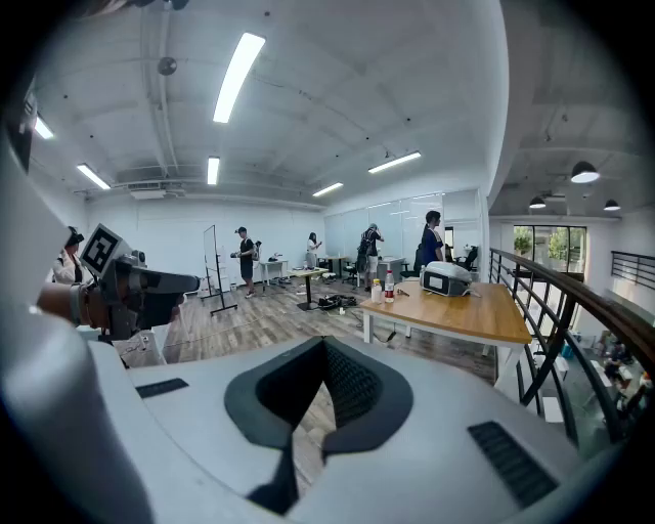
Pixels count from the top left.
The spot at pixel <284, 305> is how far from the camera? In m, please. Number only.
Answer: 3.17
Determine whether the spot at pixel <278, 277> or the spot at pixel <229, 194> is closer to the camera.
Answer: spot at pixel <229, 194>
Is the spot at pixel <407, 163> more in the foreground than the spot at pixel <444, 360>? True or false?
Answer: false
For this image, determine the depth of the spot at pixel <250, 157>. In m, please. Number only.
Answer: 3.44
